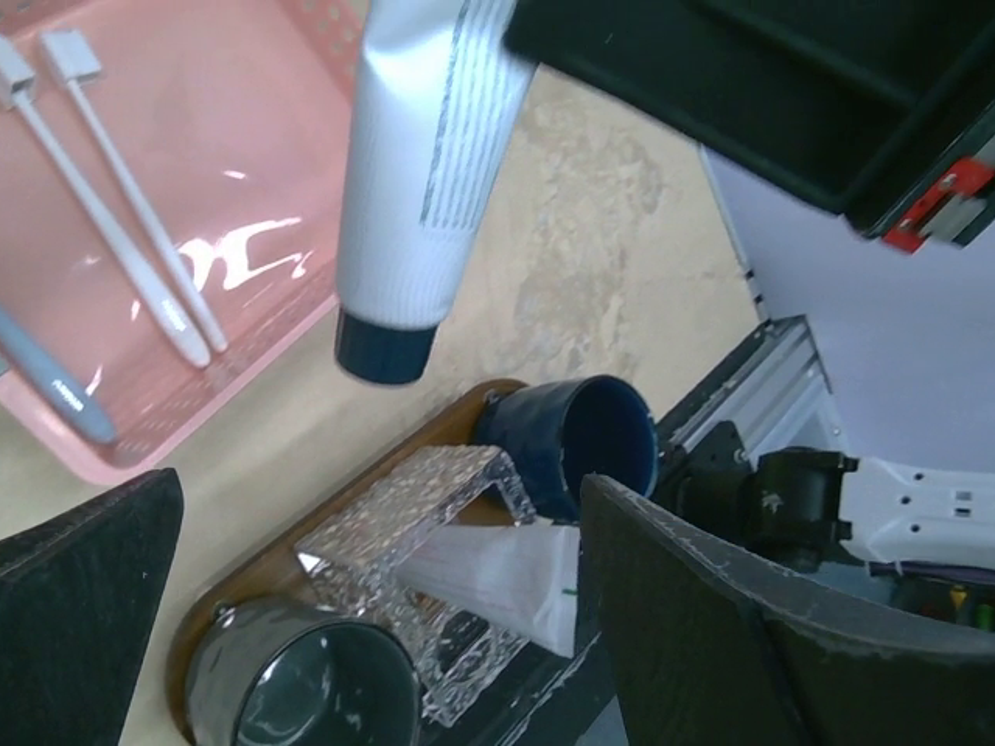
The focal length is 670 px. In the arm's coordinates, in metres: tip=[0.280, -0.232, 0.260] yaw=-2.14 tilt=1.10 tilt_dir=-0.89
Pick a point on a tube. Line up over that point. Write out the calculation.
Tube: pixel (442, 78)
Going straight down, the gripper lands at: (142, 487)
Gap right in the picture ≈ 0.002 m
Gap up in the picture ≈ 0.087 m
Picture right, in the arm's axes = (cos(yaw), sin(yaw)) = (cos(-2.14), sin(-2.14)) = (-0.539, -0.842)
Picture up, in the arm's axes = (-sin(yaw), cos(yaw)) = (0.842, -0.539)
Move = gap right * picture right + gap up * picture up = 0.002 * (-0.539, -0.842) + 0.087 * (0.842, -0.539) = (0.072, -0.049) m
Goal = tip + move = (0.280, -0.232) + (0.072, -0.049) = (0.352, -0.281) m
Length of the move = sqrt(0.072^2 + (-0.049)^2) = 0.087 m
Lined up before the move (within 0.02 m)? 0.087 >= 0.02, so no
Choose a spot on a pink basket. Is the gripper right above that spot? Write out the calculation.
Pink basket: pixel (221, 97)
Going straight down, the gripper lands at: (142, 487)
Gap right in the picture ≈ 0.026 m
Gap up in the picture ≈ 0.229 m
Picture right, in the arm's axes = (cos(yaw), sin(yaw)) = (cos(-2.14), sin(-2.14)) = (-0.539, -0.842)
Picture up, in the arm's axes = (-sin(yaw), cos(yaw)) = (0.842, -0.539)
Move = gap right * picture right + gap up * picture up = 0.026 * (-0.539, -0.842) + 0.229 * (0.842, -0.539) = (0.179, -0.145) m
Goal = tip + move = (0.280, -0.232) + (0.179, -0.145) = (0.459, -0.377) m
Length of the move = sqrt(0.179^2 + (-0.145)^2) = 0.230 m
Lined up (within 0.02 m)? 0.230 >= 0.02, so no
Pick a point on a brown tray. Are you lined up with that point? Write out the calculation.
Brown tray: pixel (268, 575)
Going straight down, the gripper lands at: (142, 487)
Gap right in the picture ≈ 0.063 m
Gap up in the picture ≈ -0.047 m
Picture right, in the arm's axes = (cos(yaw), sin(yaw)) = (cos(-2.14), sin(-2.14)) = (-0.539, -0.842)
Picture up, in the arm's axes = (-sin(yaw), cos(yaw)) = (0.842, -0.539)
Move = gap right * picture right + gap up * picture up = 0.063 * (-0.539, -0.842) + (-0.047) * (0.842, -0.539) = (-0.074, -0.028) m
Goal = tip + move = (0.280, -0.232) + (-0.074, -0.028) = (0.206, -0.260) m
Length of the move = sqrt((-0.074)^2 + (-0.028)^2) = 0.079 m
Lined up (within 0.02 m)? 0.079 >= 0.02, so no
